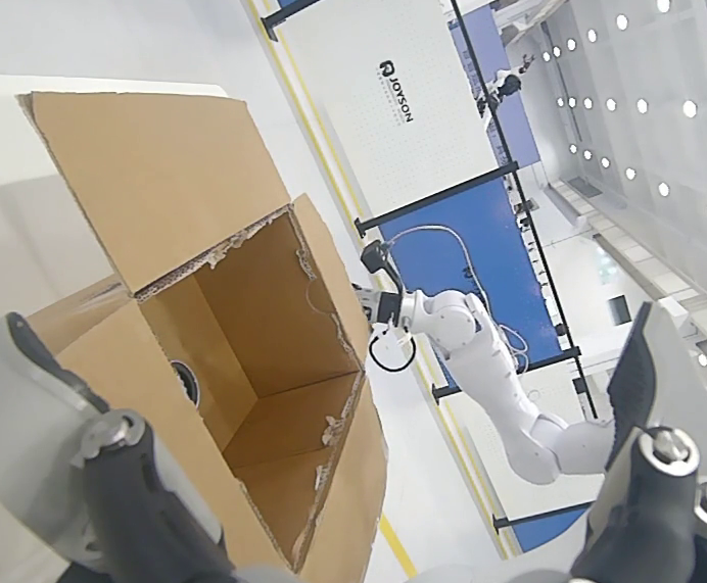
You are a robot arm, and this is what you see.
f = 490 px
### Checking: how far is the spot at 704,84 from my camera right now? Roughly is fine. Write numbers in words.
Five hundred thirty-five centimetres.

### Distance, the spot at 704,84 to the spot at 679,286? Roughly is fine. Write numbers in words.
Two hundred seventy-five centimetres.

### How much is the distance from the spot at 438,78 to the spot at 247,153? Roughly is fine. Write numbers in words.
Two hundred seventy-nine centimetres.

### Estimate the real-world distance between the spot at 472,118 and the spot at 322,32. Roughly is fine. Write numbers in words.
One hundred seven centimetres.

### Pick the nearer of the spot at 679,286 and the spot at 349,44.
The spot at 349,44.

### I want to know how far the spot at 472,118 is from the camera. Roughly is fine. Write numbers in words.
Two hundred ninety-nine centimetres.

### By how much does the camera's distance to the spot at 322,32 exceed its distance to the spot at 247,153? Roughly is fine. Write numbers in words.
Two hundred fifty-four centimetres.

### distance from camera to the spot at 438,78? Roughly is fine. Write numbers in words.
Two hundred ninety-five centimetres.

